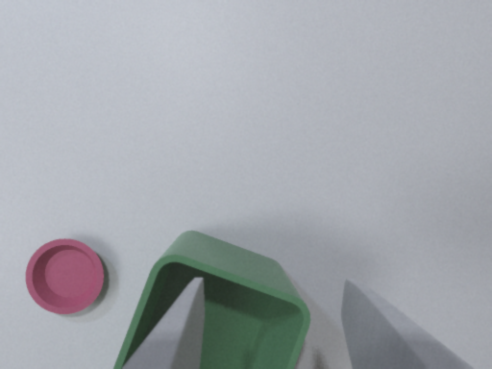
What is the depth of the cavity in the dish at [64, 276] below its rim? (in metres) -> Approx. 0.007 meters.
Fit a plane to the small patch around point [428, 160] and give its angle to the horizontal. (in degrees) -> Approx. 0°.
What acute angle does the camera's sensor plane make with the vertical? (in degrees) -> Approx. 87°.
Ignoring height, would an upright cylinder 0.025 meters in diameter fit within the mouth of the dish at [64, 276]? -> Yes.
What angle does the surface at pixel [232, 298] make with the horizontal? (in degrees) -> Approx. 0°.
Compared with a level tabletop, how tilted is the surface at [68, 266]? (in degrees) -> Approx. 0°.
